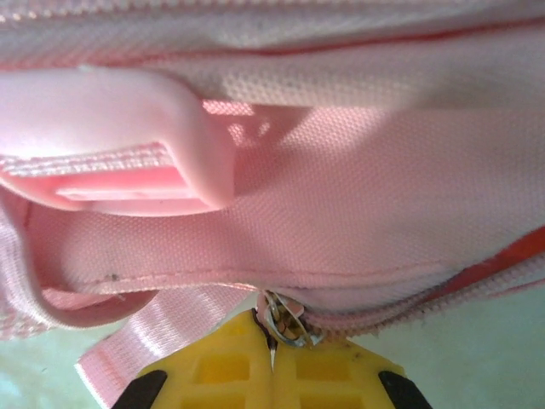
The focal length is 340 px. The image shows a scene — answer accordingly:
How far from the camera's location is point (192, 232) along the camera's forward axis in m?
0.07

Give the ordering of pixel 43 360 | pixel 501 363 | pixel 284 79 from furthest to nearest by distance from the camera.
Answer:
1. pixel 43 360
2. pixel 501 363
3. pixel 284 79

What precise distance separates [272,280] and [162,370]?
27 millimetres

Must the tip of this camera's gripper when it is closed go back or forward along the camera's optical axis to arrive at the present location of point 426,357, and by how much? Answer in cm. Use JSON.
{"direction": "forward", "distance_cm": 2.5}

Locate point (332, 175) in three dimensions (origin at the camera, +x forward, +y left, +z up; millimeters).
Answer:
(63, -11, 6)

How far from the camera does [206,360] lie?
0.07 metres

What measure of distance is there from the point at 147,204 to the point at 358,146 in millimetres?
41

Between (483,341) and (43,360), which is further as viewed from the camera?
(43,360)

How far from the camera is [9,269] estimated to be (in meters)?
0.06

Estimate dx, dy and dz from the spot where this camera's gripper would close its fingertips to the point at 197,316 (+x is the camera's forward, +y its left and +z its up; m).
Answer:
(0.034, 0.029, -0.006)

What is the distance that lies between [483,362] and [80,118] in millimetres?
139

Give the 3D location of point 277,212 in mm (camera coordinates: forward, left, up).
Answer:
(66, -1, -1)

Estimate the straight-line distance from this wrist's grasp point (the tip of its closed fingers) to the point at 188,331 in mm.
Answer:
49

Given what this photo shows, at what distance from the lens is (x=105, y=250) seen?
0.07 metres

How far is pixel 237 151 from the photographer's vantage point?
64mm

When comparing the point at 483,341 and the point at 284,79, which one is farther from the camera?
the point at 483,341

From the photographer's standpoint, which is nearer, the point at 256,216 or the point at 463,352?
the point at 256,216

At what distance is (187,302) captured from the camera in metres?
0.13

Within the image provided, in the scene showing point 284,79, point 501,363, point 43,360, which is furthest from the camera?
point 43,360

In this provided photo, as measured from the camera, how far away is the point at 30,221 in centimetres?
6.6

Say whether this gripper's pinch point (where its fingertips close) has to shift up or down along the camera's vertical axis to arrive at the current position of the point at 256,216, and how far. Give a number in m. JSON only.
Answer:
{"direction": "up", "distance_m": 0.034}

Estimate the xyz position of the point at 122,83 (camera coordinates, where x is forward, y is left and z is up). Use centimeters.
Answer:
(5.4, 2.4, 2.0)

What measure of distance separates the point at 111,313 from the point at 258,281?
3.9 cm

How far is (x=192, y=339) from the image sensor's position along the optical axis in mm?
127

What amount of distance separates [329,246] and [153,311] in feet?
0.31

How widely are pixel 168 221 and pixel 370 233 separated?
0.131 feet

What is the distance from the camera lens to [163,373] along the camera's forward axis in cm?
6.3
